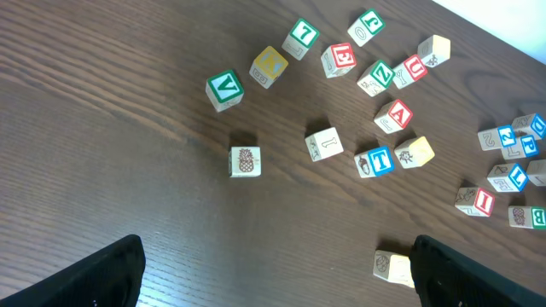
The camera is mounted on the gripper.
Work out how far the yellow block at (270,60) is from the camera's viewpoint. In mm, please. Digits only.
311
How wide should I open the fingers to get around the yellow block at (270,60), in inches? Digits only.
1.2
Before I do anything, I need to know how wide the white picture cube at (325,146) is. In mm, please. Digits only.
36
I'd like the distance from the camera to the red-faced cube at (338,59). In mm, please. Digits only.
337
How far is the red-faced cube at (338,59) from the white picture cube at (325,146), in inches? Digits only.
4.4
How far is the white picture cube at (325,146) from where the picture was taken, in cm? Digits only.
31.4
